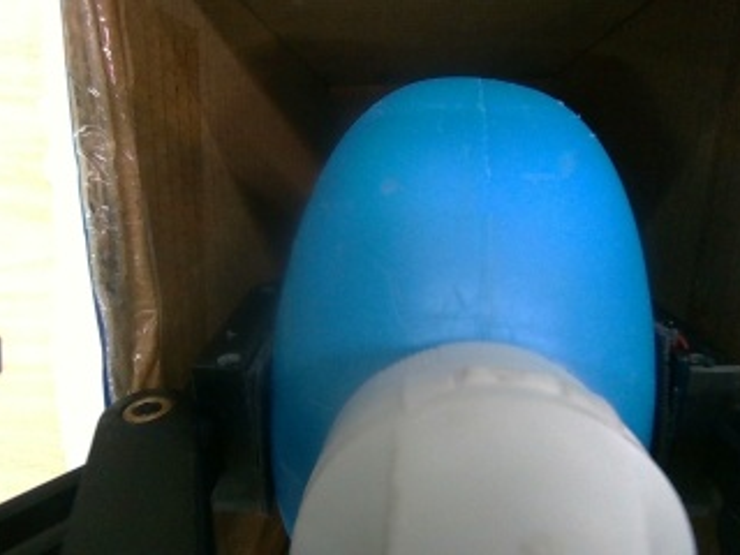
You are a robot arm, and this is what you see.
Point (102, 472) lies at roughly 5.9 cm from the camera.
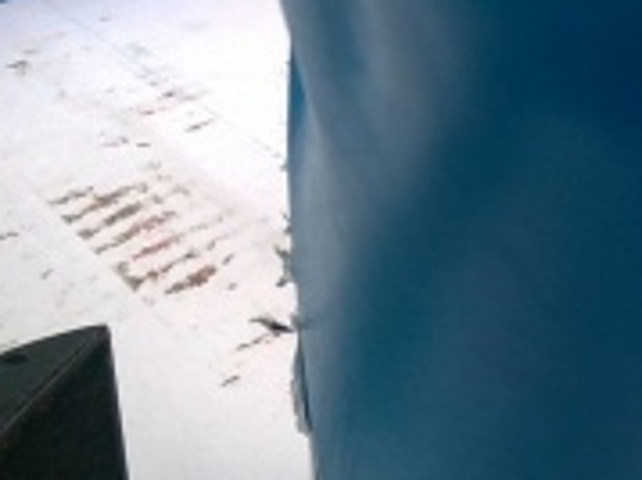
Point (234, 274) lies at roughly 24.2 cm from the camera.
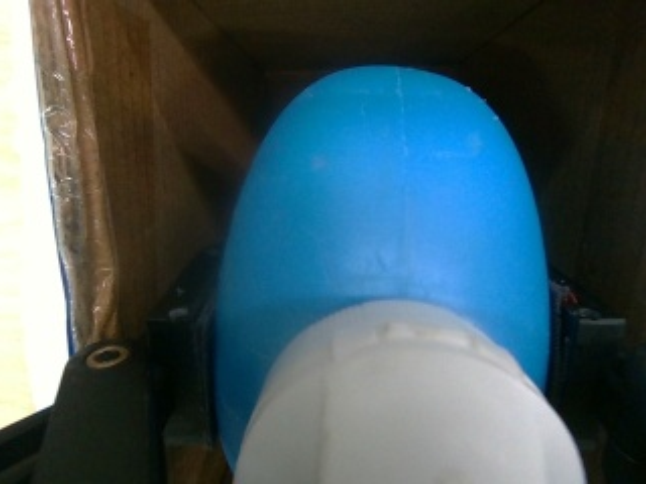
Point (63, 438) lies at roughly 5.4 cm from the camera.
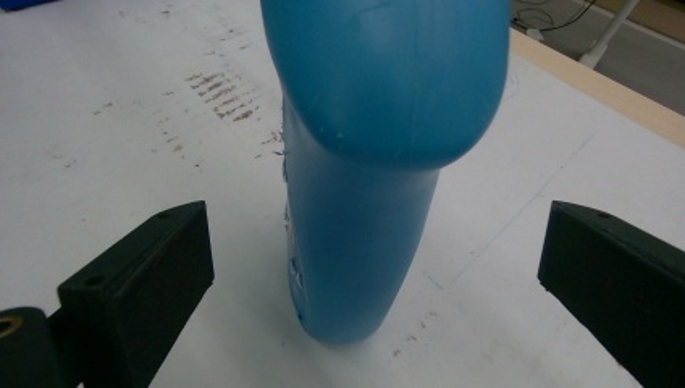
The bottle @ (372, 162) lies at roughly 6.7 cm from the camera.
